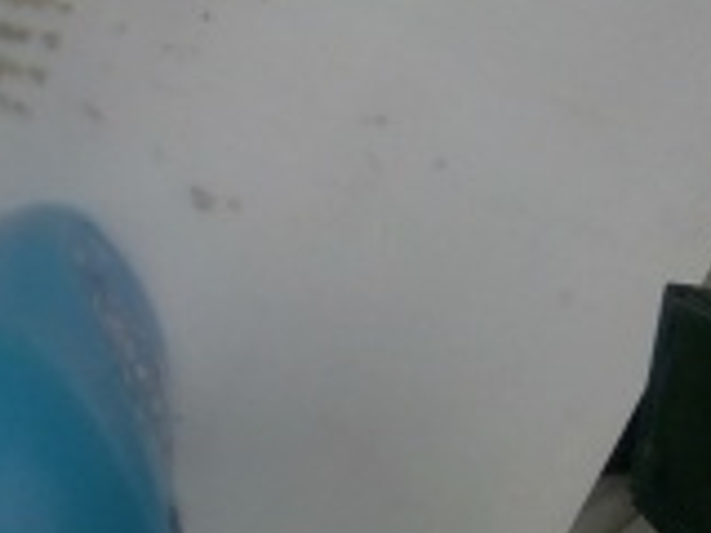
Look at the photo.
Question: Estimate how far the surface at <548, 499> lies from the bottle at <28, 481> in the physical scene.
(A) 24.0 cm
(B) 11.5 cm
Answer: (A) 24.0 cm

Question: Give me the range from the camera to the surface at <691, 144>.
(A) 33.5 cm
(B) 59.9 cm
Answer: (A) 33.5 cm

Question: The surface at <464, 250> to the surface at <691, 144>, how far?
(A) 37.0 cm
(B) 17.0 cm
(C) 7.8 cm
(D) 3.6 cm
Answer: (C) 7.8 cm

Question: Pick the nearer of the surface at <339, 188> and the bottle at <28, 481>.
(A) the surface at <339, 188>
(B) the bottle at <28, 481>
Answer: (B) the bottle at <28, 481>

